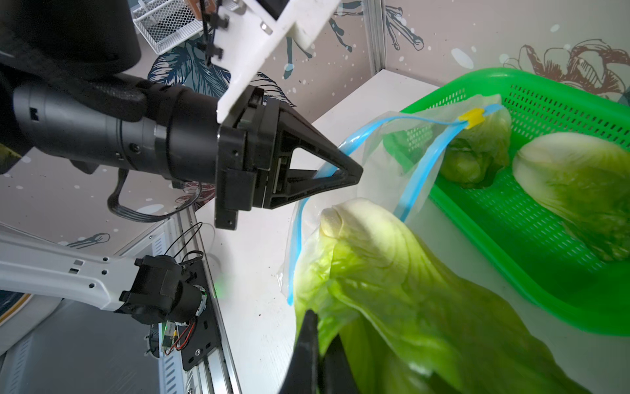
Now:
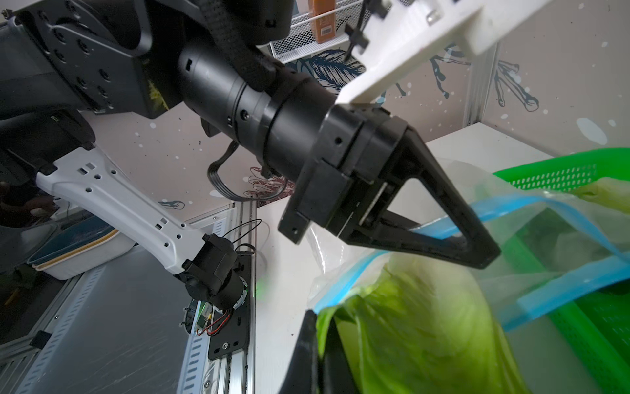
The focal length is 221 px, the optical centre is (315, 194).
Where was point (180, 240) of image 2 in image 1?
[108, 275]
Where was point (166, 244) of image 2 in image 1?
[92, 285]
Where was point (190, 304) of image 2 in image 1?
[150, 330]
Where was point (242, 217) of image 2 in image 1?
[182, 226]
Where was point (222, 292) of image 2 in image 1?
[179, 306]
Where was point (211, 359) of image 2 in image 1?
[187, 369]
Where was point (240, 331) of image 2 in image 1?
[209, 332]
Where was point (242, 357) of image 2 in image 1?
[218, 354]
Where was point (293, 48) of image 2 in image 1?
[173, 30]
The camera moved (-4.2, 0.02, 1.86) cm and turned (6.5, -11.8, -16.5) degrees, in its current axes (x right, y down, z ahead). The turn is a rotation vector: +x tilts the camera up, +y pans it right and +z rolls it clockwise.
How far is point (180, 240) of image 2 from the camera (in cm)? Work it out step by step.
Match in image 1: (108, 275)
Lens distortion: small
Corrected for the turn = (108, 275) rotated by (-6.5, 11.8, 16.5) degrees = (161, 240)
Parallax in x = 161 - 180 = -19 px
Pixels from centre = 161 - 315 = -154 px
Depth = (focal length * move right - pixels from centre * move ahead) / parallax = (221 * (-4.2) - (-154) * 1.86) / (-19) = (-928.2 - (-286.44)) / (-19) = -641.76 / (-19) = 33.8 cm
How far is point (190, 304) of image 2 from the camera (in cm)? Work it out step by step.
Match in image 1: (150, 330)
Lens distortion: small, but non-square pixels can throw off triangulation
Depth by eye ~ 47.8 cm
